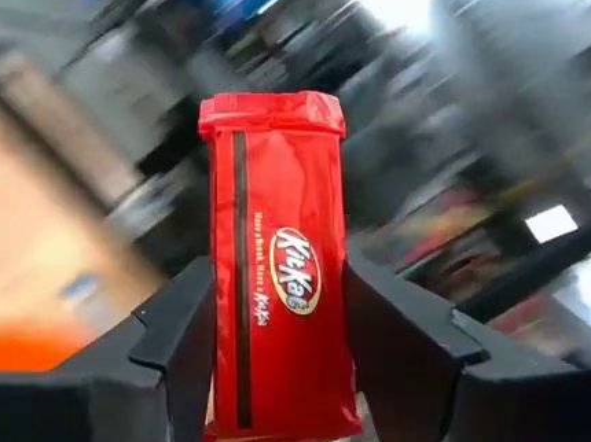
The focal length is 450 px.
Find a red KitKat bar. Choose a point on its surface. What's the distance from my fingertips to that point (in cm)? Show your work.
Where the fingertips would meet: at (274, 281), depth ≈ 11.0 cm
Red KitKat bar: at (274, 227), depth ≈ 10.2 cm
Ahead = object depth - fingertip depth = 10.2 - 11.0 = -0.8 cm
Right of the fingertips ≈ -0.1 cm
Down from the fingertips ≈ -1.4 cm
Total distance = √(ahead² + right² + down²) = √((-0.8)² + (-0.1)² + (-1.4)²) = 1.6 cm
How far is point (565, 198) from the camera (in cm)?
353.6
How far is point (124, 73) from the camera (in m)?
3.676
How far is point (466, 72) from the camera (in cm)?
349.1
